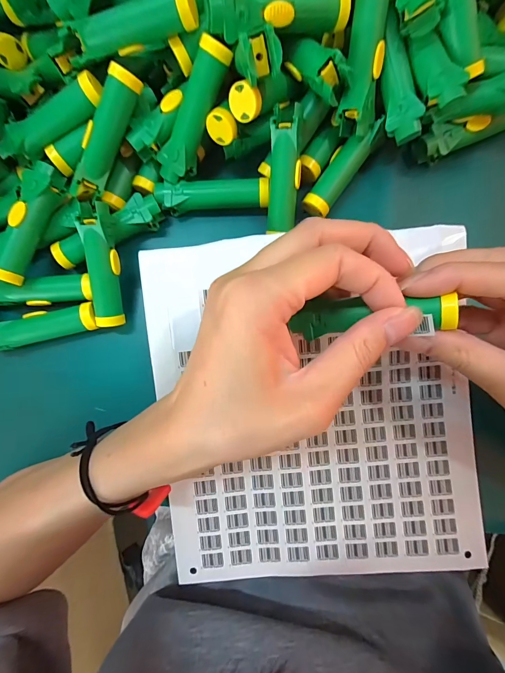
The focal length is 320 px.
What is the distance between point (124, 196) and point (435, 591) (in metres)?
0.47

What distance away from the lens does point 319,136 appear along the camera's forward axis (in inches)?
8.58

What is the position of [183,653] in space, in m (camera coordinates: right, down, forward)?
(-0.051, 0.235, 0.234)

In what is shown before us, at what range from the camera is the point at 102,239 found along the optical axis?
0.21m

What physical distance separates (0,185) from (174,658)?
0.36 m

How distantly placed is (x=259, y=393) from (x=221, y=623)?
0.25 meters

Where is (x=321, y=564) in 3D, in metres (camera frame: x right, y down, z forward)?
(0.048, 0.158, 0.219)

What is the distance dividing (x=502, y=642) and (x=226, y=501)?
73.3cm

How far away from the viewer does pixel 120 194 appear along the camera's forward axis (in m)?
0.23

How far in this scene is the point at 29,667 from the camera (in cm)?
20.5

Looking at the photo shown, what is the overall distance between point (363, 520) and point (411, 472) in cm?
4.6

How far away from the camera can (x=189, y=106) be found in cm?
19.6

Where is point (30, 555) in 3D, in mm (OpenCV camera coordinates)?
(-131, 130, 187)

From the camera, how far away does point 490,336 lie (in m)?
0.17

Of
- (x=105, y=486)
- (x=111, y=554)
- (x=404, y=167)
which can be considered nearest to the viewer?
(x=105, y=486)

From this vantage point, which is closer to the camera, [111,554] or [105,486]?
[105,486]

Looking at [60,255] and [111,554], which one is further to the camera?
[111,554]

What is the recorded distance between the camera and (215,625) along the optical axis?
255 mm

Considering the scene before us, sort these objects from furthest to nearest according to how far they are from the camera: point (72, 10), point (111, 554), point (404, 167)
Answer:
point (111, 554)
point (404, 167)
point (72, 10)

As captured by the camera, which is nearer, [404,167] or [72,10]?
[72,10]

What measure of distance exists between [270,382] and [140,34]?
0.23 m

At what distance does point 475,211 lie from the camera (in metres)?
0.26

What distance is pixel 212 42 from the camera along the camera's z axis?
0.579 feet
